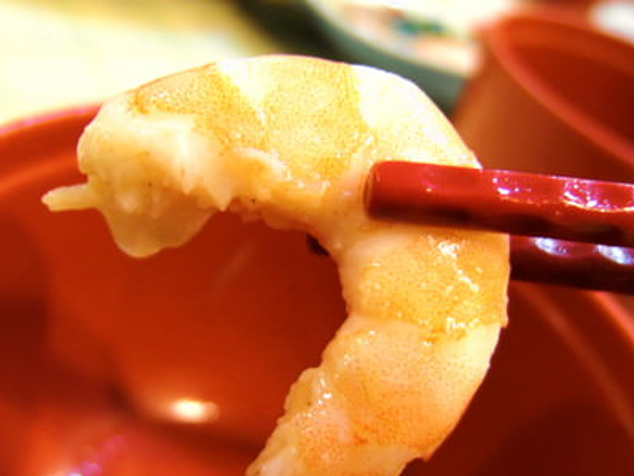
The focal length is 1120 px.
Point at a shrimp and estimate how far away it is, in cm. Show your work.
Pixel: (319, 193)
Edge pixels: (195, 69), (440, 441)
Size in the image = √((440 - 195)² + (441 - 69)²) = 445 px
Real size ≈ 4.5 cm
Depth = focal length × real size / size in the image = 1120 × 4.5 / 445 = 11.3 cm
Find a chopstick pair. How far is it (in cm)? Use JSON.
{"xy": [601, 230], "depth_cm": 11.6}
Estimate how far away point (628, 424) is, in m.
0.145
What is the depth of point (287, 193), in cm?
11.4
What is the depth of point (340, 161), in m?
0.115
